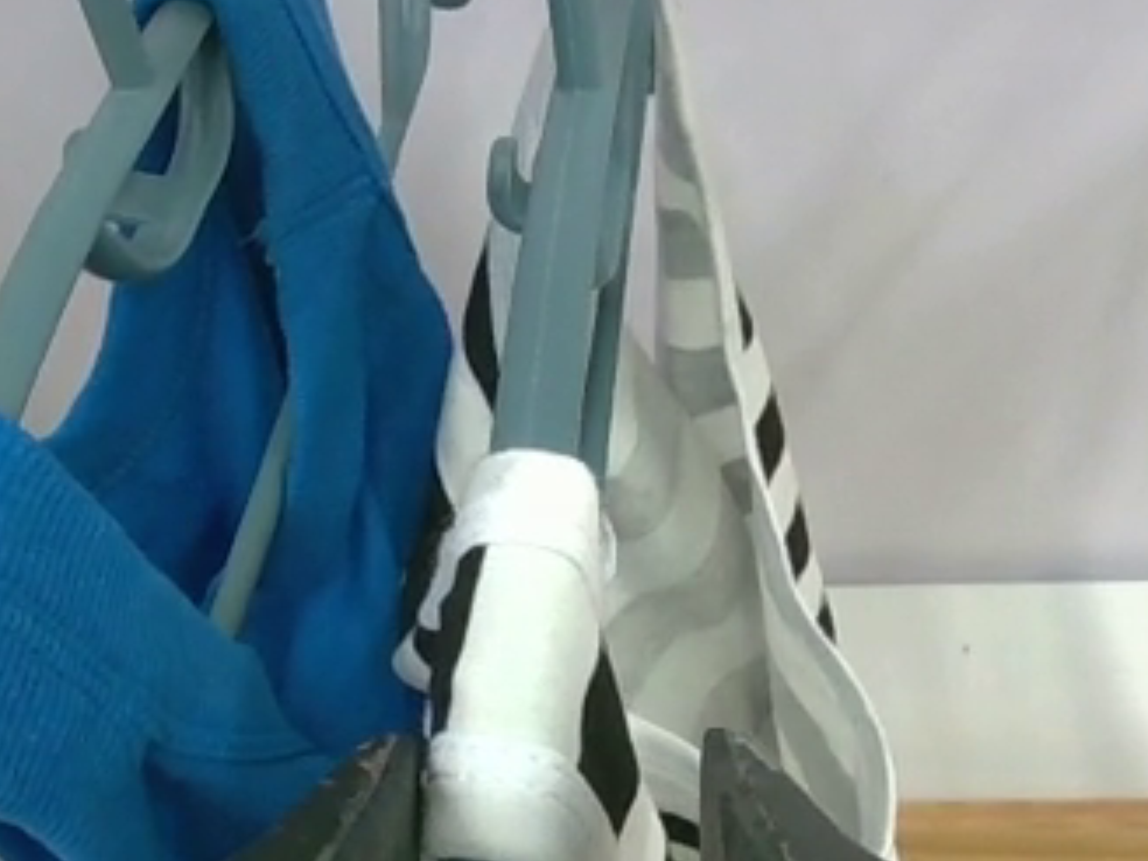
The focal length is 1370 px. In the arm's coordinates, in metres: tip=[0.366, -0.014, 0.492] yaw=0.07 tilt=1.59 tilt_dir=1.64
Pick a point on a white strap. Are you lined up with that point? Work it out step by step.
White strap: pixel (523, 572)
Where the gripper would land if it went straight down: (555, 766)
Error right in the picture: about -0.003 m
Error up in the picture: about 0.016 m
Picture right, in the arm's axes = (cos(yaw), sin(yaw)) = (cos(0.07), sin(0.07)) = (0.998, 0.070)
Picture up, in the arm's axes = (-sin(yaw), cos(yaw)) = (-0.070, 0.998)
Move = error right * picture right + error up * picture up = -0.003 * (0.998, 0.070) + 0.016 * (-0.070, 0.998) = (-0.004, 0.016) m
Goal = tip + move = (0.366, -0.014) + (-0.004, 0.016) = (0.362, 0.002) m
Length of the move = sqrt((-0.004)^2 + 0.016^2) = 0.016 m
Lined up (within 0.02 m)? 0.016 < 0.02, so yes
